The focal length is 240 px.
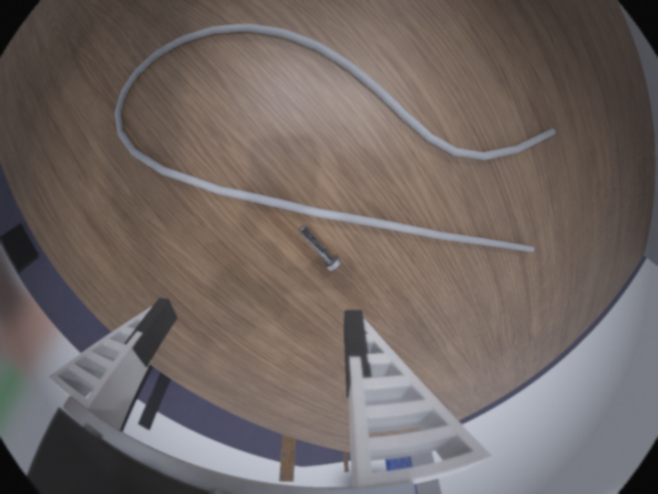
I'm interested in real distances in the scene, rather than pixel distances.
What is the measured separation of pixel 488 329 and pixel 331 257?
206mm

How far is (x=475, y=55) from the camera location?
0.097 m

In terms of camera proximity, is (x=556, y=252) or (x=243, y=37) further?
(x=556, y=252)

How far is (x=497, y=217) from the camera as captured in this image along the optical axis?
15.1 centimetres

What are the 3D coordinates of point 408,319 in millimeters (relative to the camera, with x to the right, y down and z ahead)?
(71, 65, 195)

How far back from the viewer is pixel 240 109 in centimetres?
11.7

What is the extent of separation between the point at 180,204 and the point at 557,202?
31.9 cm

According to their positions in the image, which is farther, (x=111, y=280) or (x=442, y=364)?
(x=442, y=364)

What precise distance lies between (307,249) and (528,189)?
0.185 meters

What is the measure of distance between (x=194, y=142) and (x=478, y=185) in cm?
19.4

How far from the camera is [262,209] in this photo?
0.147 meters

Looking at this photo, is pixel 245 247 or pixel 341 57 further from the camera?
pixel 245 247

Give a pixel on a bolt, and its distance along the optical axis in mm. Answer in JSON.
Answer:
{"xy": [317, 243], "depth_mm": 151}

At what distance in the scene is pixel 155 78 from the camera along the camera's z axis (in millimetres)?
99

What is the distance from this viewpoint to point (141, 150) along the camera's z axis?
4.79 inches

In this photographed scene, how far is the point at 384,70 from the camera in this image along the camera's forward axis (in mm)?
108

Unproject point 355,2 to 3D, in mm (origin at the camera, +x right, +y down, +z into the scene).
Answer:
(15, -145, 85)

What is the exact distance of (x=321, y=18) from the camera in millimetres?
92
